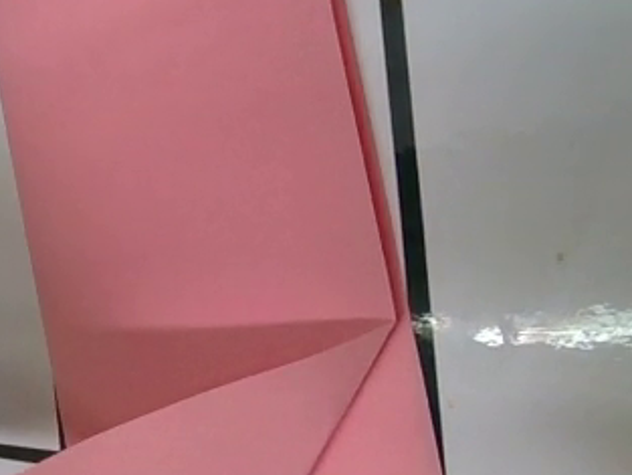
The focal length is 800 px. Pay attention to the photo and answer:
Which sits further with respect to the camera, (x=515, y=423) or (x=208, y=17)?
(x=208, y=17)

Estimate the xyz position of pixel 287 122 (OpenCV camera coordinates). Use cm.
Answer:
(-0.5, -2.0, 14.4)

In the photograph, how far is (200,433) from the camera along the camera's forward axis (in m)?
0.157

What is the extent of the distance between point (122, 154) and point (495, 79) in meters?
0.083

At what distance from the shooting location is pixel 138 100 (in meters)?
0.168

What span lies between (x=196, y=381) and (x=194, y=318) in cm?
1.3

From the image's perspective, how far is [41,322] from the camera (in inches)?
7.50

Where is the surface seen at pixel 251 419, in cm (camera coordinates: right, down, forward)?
(-1.2, 3.4, 14.9)

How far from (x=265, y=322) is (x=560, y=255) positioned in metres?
0.054

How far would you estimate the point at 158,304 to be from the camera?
16.5 centimetres

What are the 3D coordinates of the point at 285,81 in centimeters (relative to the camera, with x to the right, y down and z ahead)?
(-0.6, -2.7, 14.4)

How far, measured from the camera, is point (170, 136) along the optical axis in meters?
0.162

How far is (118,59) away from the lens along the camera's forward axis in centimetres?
17.2

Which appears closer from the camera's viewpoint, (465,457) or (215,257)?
(465,457)

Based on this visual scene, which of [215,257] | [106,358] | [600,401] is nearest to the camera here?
[600,401]

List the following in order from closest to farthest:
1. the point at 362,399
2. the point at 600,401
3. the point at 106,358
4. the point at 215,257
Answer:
1. the point at 600,401
2. the point at 362,399
3. the point at 215,257
4. the point at 106,358

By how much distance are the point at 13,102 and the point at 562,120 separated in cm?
13.7

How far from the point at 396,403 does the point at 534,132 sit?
4.6 cm

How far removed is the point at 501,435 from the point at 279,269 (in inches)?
1.88

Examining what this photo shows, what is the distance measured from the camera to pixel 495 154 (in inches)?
4.79

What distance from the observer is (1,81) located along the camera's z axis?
0.200 m

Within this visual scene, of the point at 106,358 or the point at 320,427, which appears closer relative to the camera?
the point at 320,427

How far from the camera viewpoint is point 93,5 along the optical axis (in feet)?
0.579
